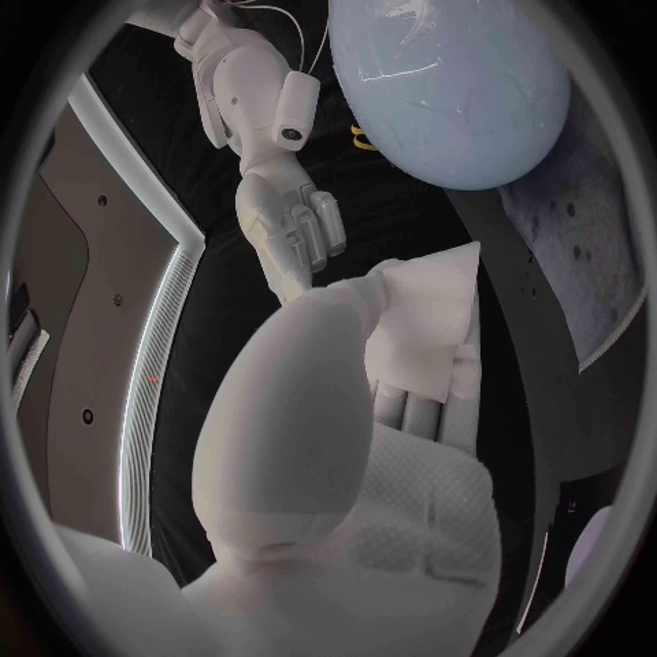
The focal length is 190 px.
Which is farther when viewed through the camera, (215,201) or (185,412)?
(215,201)

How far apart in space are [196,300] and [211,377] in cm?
56.6

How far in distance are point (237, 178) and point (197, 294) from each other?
678 mm

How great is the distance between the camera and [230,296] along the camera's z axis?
0.911 meters

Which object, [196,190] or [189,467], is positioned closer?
[189,467]

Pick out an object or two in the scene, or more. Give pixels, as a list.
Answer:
- folded white sheet mask [427,330]

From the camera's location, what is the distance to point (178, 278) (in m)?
1.108

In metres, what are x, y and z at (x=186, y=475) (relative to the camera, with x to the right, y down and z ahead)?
(-0.685, 0.560, 0.620)

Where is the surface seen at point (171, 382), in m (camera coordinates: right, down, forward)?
(-0.997, 0.270, 0.895)

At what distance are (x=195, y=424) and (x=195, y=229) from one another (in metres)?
1.217

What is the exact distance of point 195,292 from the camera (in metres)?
1.117

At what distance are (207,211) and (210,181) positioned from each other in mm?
245

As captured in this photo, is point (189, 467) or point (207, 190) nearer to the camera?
point (189, 467)

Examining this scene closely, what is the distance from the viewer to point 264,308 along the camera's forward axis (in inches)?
30.47

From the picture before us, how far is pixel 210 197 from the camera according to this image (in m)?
1.055

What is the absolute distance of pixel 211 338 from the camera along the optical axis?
86.3cm

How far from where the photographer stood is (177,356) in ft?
3.140

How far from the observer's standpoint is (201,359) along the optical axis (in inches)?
33.20
